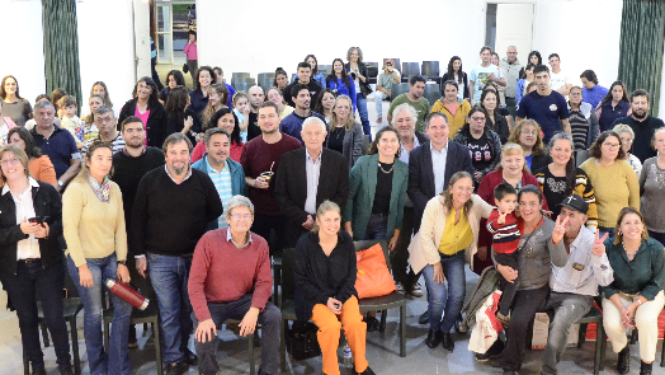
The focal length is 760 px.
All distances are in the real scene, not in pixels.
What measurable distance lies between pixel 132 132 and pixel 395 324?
7.76ft

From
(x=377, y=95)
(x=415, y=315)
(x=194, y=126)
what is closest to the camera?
(x=415, y=315)

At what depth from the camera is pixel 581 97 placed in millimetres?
7875

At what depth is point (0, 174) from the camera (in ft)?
15.5

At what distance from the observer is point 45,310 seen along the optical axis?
474 cm

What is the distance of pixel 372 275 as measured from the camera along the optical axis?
509 centimetres

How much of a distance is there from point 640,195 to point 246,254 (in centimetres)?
291

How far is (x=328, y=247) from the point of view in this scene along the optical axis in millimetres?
4780

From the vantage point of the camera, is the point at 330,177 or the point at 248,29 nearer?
the point at 330,177

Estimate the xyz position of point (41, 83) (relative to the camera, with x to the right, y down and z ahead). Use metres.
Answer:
(-3.78, -1.36, 10.03)

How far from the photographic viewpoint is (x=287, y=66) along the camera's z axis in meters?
15.7

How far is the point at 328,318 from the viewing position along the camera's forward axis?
4.75m

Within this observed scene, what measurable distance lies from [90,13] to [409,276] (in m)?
7.97

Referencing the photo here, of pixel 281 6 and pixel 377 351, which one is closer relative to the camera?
pixel 377 351

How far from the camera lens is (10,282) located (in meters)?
4.65

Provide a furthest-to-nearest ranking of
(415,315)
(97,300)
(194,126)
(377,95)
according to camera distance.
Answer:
(377,95), (194,126), (415,315), (97,300)

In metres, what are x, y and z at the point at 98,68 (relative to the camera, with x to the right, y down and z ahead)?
(-3.80, -1.95, 12.49)

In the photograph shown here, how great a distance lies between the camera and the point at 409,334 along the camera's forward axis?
5.56m

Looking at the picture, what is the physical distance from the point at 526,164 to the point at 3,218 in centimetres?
353

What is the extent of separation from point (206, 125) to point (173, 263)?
2.31 metres

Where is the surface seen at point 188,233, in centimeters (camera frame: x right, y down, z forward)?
(-90, 28, 481)

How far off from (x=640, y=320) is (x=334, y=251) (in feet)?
6.53

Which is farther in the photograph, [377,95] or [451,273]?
[377,95]
